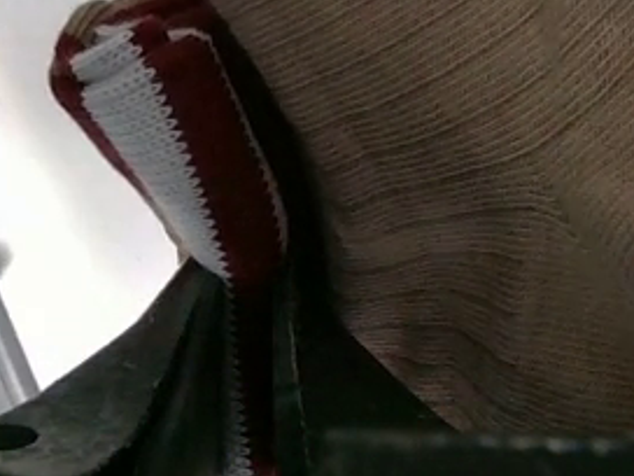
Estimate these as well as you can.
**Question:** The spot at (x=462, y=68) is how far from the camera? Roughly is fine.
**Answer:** ~0.11 m

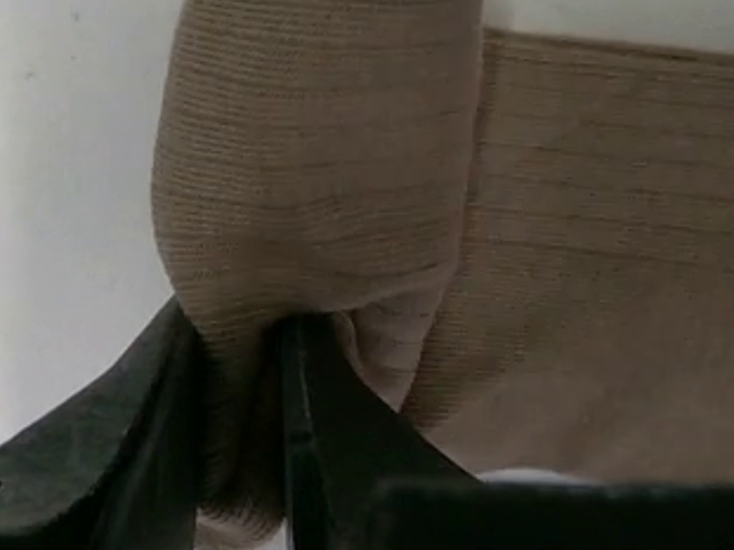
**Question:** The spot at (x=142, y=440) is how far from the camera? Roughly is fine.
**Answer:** ~0.09 m

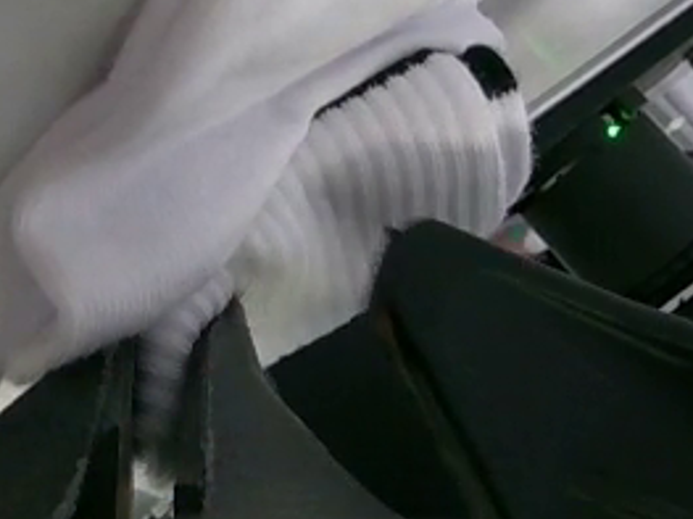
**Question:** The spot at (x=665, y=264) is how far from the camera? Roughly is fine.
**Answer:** ~0.39 m

